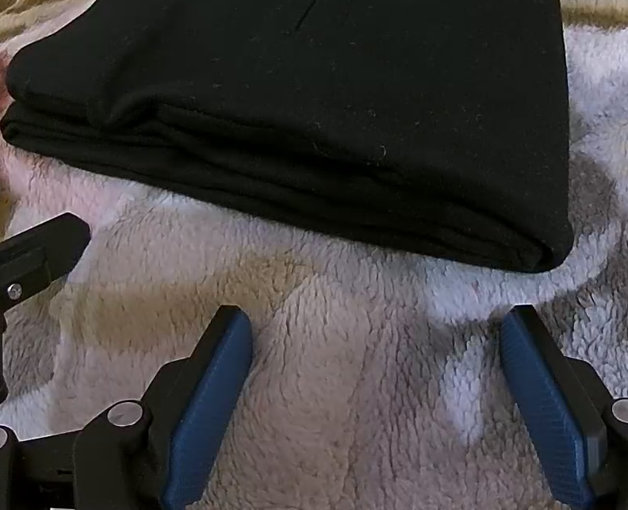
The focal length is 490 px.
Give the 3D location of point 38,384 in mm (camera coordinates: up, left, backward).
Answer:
(-41, 84, -128)

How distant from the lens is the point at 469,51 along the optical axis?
0.122 metres

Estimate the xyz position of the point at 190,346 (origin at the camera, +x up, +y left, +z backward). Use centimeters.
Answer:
(-2.4, 3.3, -12.4)

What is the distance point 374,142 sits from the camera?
10.7cm

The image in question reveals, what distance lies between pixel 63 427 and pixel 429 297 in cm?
10.8

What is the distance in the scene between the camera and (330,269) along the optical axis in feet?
0.420

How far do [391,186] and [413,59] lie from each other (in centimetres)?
4.0

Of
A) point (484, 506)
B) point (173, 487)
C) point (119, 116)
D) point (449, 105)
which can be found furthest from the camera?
point (119, 116)

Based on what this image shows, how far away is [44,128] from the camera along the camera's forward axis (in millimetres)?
160

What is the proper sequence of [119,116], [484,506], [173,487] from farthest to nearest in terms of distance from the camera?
[119,116] → [484,506] → [173,487]

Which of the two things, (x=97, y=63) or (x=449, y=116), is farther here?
(x=97, y=63)

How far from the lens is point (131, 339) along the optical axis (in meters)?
0.129

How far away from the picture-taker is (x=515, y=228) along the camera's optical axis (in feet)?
0.342

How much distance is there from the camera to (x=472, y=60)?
12.0 cm

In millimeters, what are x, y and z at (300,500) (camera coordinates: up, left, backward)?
(-56, 4, -101)

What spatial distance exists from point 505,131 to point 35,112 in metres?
0.165

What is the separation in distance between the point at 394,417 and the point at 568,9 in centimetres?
16.0

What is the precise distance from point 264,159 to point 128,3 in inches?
4.43

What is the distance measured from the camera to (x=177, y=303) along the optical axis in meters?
0.131

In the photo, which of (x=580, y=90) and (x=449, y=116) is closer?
(x=449, y=116)

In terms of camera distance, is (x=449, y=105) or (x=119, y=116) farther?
(x=119, y=116)

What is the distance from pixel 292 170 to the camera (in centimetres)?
12.2

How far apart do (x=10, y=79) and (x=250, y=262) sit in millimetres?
117
